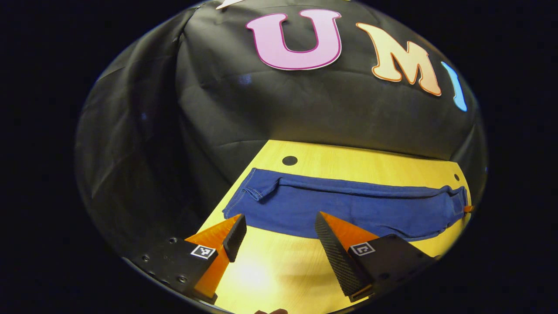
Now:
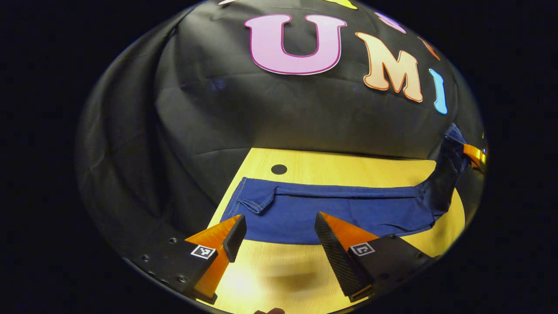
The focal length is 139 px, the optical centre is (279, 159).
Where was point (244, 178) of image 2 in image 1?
[254, 168]
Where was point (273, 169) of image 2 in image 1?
[284, 160]
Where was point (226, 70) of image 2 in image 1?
[238, 69]
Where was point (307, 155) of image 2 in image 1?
[320, 148]
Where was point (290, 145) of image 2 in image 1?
[304, 138]
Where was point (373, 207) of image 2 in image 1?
[378, 208]
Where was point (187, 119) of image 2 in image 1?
[209, 114]
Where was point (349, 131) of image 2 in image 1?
[362, 125]
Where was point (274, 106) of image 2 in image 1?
[285, 101]
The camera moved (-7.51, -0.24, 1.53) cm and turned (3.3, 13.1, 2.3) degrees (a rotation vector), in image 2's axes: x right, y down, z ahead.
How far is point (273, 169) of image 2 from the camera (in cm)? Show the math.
In image 1: (284, 160)
Lens distortion: small
With the camera's turn undone = (284, 160) rotated by (-3.3, -13.1, -2.3) degrees = (252, 169)
Parallax in x = 252 - 273 = -21 px
Pixels from centre = 252 - 279 = -27 px
Depth = (focal length * move right - pixels from centre * move ahead) / parallax = (139 * (-7.51) - (-27) * 1.53) / (-21) = (-1043.89 - (-41.31)) / (-21) = -1002.58 / (-21) = 47.7 cm
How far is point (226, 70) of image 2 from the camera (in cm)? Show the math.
In image 1: (238, 69)
Lens distortion: too large to triangulate
Depth ~ 36.3 cm
